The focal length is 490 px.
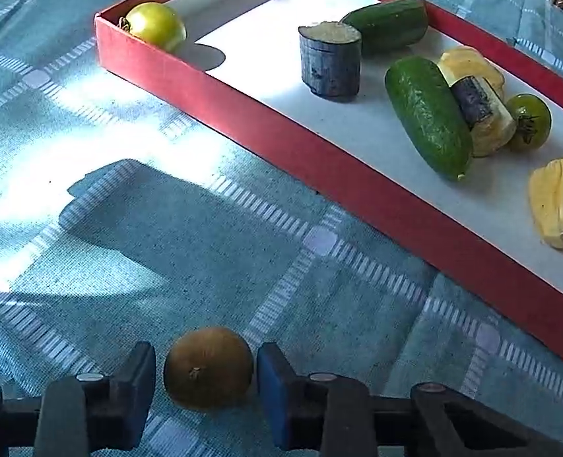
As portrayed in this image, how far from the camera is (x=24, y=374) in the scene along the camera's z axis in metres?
0.15

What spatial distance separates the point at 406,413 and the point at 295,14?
0.30m

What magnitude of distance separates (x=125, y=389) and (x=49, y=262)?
10.9 centimetres

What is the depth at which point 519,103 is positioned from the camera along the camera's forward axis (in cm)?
26.7

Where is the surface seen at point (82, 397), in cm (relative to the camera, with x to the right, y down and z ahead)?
(-3.6, 3.1, 8.2)

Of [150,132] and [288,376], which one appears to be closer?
[288,376]

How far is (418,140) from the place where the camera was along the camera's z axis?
0.25m

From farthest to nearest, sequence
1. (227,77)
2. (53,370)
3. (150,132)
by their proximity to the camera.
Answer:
(227,77)
(150,132)
(53,370)

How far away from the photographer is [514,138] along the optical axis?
270 mm

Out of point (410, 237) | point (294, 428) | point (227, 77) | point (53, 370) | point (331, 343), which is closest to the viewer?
point (294, 428)

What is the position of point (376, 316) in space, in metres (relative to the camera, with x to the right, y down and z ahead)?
(0.040, 0.036, 0.200)

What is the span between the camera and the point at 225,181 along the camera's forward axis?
22.8 cm

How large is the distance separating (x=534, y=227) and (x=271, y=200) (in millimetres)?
145

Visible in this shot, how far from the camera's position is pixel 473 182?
25.5cm

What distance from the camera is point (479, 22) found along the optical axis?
1.272 feet

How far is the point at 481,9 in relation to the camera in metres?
0.42

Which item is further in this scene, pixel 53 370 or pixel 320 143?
pixel 320 143

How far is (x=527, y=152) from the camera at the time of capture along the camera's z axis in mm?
281

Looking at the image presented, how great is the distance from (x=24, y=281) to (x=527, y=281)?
203mm

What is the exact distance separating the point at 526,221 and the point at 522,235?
1.2 cm

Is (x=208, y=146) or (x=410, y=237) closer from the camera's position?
(x=410, y=237)

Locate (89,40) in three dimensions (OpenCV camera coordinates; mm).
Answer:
(-116, -119, 275)

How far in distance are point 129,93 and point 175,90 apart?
0.03 metres
